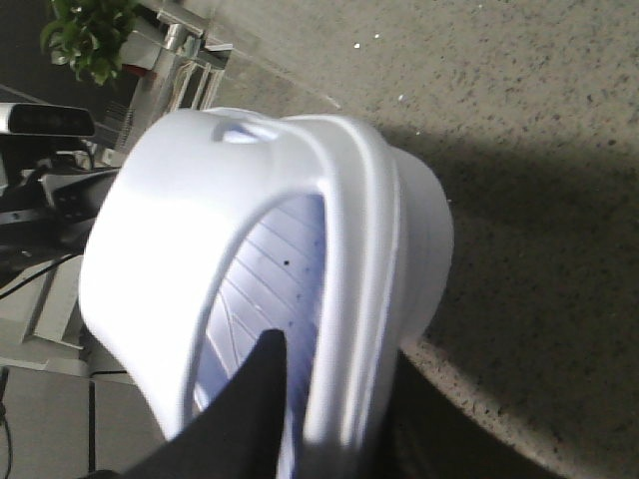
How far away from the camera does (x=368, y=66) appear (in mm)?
375

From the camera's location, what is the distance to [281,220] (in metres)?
0.170

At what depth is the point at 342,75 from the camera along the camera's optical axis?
40.6 cm

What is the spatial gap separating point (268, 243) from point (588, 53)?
16.1cm

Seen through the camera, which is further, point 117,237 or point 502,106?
point 502,106

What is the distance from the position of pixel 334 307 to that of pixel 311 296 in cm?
6.6

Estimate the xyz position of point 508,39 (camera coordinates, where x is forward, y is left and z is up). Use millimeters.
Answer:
(256, -96, 99)

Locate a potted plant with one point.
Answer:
(85, 36)

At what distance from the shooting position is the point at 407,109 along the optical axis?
31.2cm

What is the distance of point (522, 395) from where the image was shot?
187 millimetres

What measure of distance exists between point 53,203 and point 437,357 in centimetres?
26.5

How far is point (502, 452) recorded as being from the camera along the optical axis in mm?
67

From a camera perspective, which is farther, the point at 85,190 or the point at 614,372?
the point at 85,190

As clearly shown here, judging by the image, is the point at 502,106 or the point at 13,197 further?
the point at 13,197

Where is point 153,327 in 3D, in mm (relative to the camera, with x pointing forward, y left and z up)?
(134, 46, -27)

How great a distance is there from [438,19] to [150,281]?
0.262m

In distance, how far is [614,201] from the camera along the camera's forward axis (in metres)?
0.181

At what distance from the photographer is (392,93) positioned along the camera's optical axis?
33.3cm
